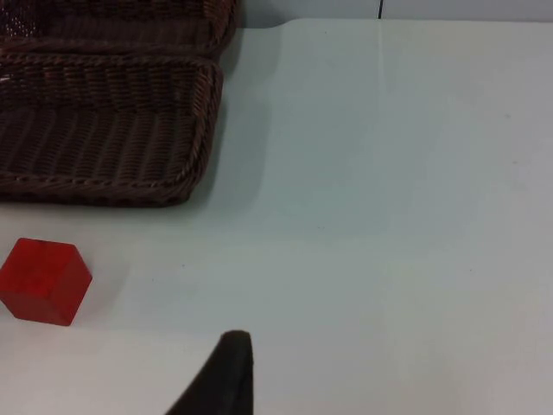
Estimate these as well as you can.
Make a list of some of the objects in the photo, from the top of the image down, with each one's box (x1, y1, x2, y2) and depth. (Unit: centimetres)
- brown wicker basket: [0, 0, 238, 59]; 68.5 cm
- brown wicker basket: [0, 54, 222, 207]; 56.6 cm
- red cube: [0, 239, 92, 326]; 40.3 cm

